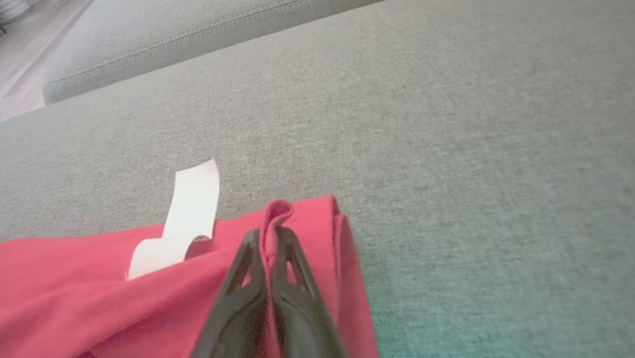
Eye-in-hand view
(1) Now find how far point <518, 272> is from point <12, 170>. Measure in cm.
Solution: 33.3 centimetres or so.
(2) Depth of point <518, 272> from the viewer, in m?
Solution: Estimated at 0.129 metres.
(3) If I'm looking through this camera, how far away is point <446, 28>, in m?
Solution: Roughly 0.250 metres.
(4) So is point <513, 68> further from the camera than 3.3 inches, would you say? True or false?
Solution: True.
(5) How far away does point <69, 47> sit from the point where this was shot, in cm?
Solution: Around 53.6 centimetres.
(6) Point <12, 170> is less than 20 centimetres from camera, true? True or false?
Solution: False.
